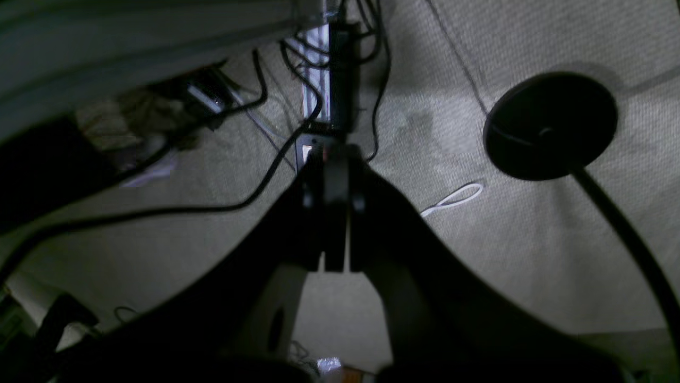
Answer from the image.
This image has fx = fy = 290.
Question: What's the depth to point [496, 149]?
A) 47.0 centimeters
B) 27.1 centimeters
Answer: B

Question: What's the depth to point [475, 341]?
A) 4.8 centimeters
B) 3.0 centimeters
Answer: A

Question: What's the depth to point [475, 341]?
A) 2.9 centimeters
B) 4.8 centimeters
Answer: B

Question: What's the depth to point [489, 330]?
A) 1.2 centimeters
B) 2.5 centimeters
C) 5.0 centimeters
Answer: C

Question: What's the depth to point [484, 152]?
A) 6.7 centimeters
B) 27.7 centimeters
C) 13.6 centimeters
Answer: B

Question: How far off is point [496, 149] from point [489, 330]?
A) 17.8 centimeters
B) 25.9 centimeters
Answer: B

